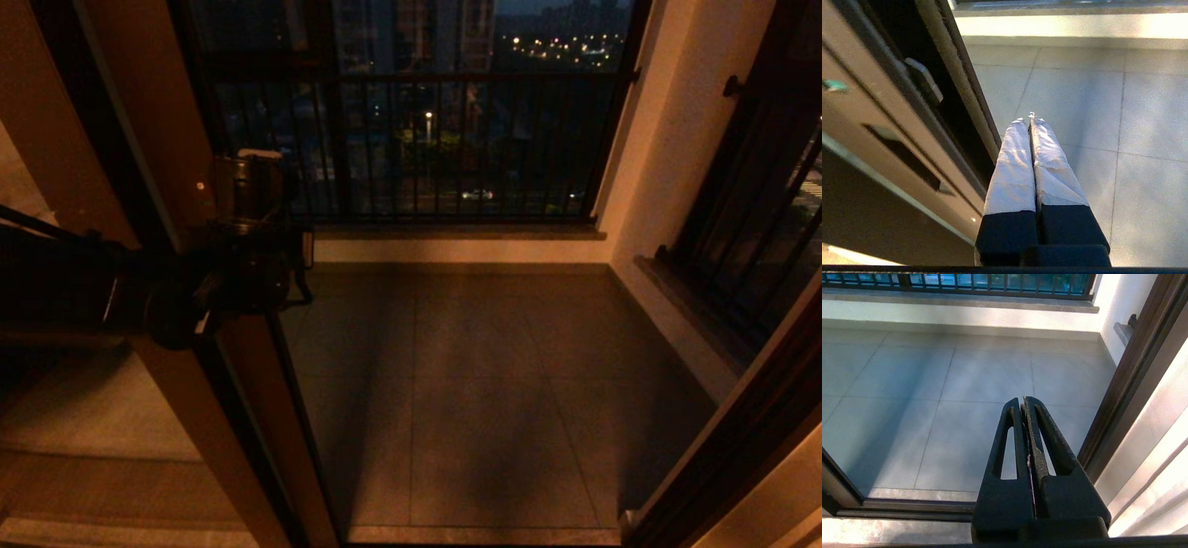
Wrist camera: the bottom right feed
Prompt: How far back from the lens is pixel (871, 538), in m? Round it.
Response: Maybe 0.94 m.

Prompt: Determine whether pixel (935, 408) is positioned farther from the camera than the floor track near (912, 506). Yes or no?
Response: yes

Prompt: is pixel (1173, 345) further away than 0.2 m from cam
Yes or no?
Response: yes

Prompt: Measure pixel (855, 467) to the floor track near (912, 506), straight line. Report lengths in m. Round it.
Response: They're about 0.39 m apart.

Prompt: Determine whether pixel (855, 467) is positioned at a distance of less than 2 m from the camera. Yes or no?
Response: yes

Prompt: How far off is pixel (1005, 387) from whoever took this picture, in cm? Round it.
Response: Its depth is about 160 cm.

